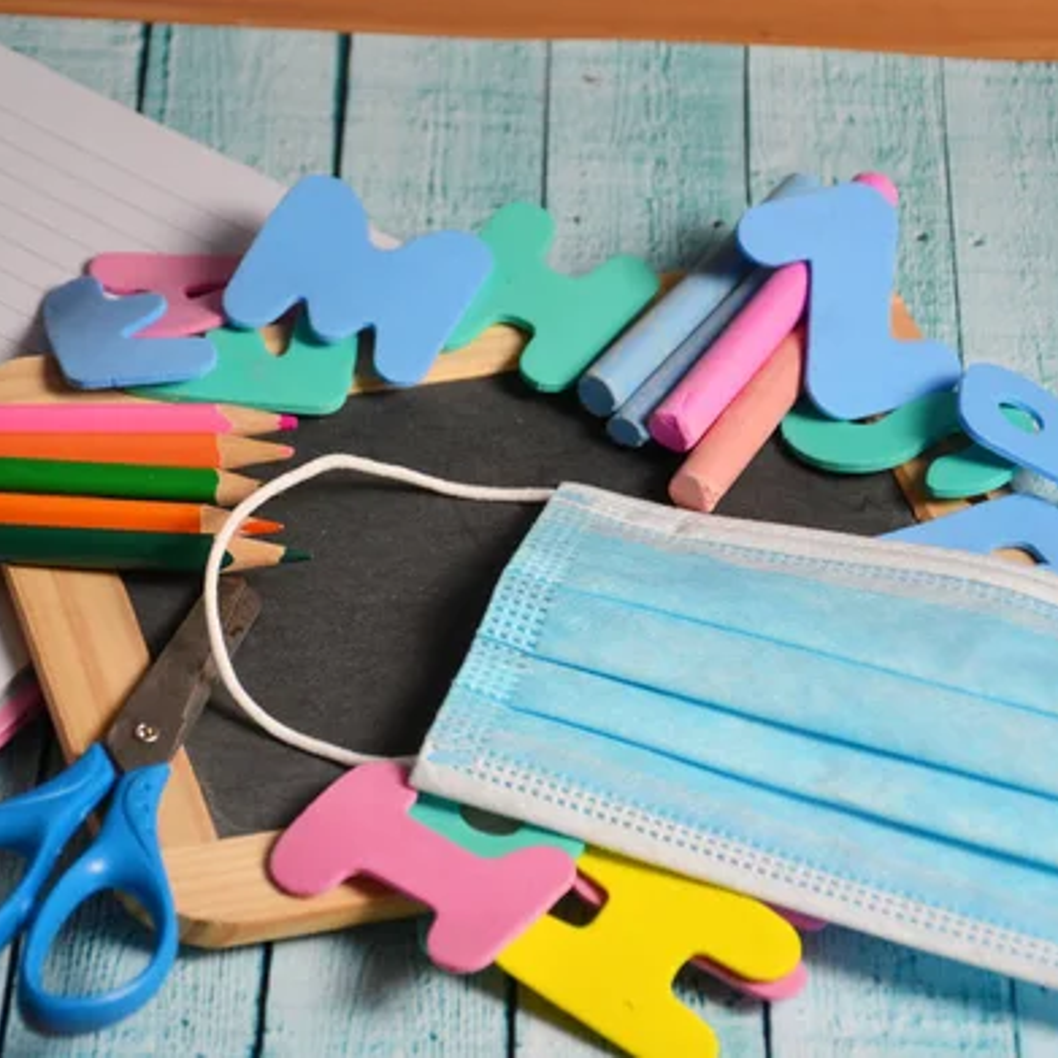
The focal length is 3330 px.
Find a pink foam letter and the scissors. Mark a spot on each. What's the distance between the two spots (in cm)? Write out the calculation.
Pink foam letter: pixel (418, 867), depth ≈ 80.9 cm
Scissors: pixel (58, 826), depth ≈ 81.3 cm
Gap in the image plane ≈ 8.8 cm
Depth gap = 81.3 - 80.9 = 0.4 cm
Straight-line distance = sqrt(gap in the image plane^2 + depth gap^2) = sqrt(8.8^2 + 0.4^2) = 8.8 cm
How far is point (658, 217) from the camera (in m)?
1.047
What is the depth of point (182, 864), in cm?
81.7
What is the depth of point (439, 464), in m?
0.909
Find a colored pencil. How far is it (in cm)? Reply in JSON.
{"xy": [47, 447], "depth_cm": 88.6}
